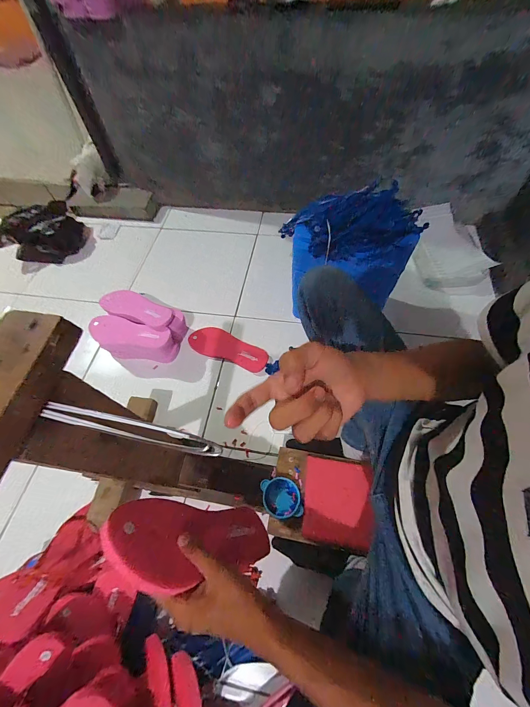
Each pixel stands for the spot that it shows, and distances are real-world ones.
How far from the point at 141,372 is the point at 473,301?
3.227 feet

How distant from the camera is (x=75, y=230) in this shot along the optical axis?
3.491 ft

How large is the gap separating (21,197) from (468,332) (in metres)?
1.917

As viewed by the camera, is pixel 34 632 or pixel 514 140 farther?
pixel 514 140

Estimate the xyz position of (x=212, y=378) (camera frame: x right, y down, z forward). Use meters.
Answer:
(-0.148, 0.071, 0.805)

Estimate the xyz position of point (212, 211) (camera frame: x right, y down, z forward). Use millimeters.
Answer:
(-214, -572, 1152)

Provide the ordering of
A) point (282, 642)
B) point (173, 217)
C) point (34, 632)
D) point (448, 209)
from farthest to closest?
point (173, 217) → point (448, 209) → point (34, 632) → point (282, 642)

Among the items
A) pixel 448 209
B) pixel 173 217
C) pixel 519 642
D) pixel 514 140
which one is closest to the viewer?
pixel 519 642

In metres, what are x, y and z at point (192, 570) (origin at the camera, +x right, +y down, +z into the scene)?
(-0.078, 0.232, 0.305)

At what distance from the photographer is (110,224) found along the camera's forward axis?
44.09 inches

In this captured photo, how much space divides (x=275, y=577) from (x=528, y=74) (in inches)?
46.92

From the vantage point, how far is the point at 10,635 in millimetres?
424

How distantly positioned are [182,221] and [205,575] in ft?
3.881

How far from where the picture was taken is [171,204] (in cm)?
116.7

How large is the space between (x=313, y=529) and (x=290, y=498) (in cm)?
6.6

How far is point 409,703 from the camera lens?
259mm

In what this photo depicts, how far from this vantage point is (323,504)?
21.65 inches

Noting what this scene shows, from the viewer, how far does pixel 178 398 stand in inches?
30.50

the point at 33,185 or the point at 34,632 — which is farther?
the point at 33,185

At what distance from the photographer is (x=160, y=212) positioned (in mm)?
1195

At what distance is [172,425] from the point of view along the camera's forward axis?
0.737m

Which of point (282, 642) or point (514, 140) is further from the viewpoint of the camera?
point (514, 140)

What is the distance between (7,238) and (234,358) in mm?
917
